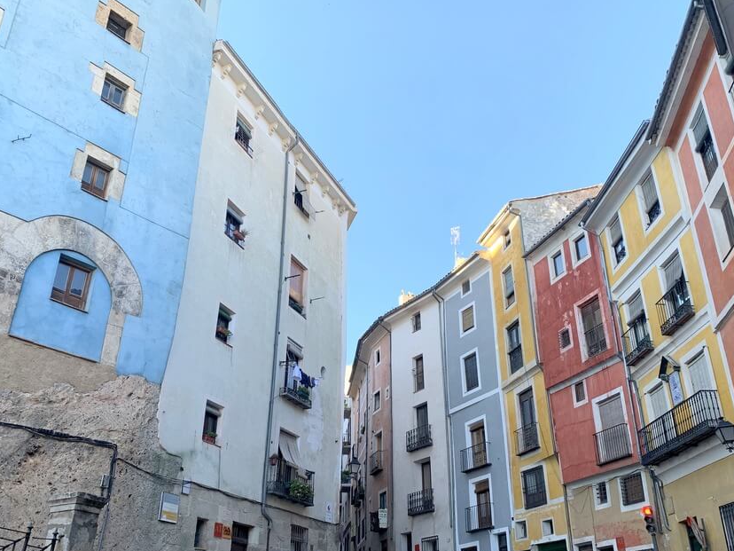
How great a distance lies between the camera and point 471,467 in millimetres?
29556

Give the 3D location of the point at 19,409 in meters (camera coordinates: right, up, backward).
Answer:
(-7.15, -2.77, -14.31)

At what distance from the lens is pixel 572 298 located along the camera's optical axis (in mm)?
24956

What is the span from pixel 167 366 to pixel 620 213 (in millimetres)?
14996

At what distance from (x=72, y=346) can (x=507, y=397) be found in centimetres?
1848

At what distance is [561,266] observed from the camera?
86.7 ft

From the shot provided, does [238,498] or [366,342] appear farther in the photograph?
[366,342]

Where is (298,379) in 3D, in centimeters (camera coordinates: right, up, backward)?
(-222, -337, -2214)

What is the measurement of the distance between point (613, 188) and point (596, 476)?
9.48 m

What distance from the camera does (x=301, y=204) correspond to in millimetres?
26597

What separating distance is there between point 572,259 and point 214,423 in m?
14.4

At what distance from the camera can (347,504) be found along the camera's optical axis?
50.4 m

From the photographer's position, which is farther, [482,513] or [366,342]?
[366,342]

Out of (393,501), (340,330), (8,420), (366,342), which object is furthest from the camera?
(366,342)

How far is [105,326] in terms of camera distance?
16.5 metres

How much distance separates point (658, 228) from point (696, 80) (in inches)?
175

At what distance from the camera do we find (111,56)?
19.6 metres

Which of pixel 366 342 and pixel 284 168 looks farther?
pixel 366 342

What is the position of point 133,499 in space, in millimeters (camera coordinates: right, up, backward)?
(-5159, -4947, -15191)

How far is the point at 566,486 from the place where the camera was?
2377 centimetres

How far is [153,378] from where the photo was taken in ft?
55.4

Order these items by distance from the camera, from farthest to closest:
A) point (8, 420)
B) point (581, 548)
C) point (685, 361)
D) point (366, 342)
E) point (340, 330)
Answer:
point (366, 342)
point (340, 330)
point (581, 548)
point (685, 361)
point (8, 420)

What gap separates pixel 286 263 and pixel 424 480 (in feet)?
48.7
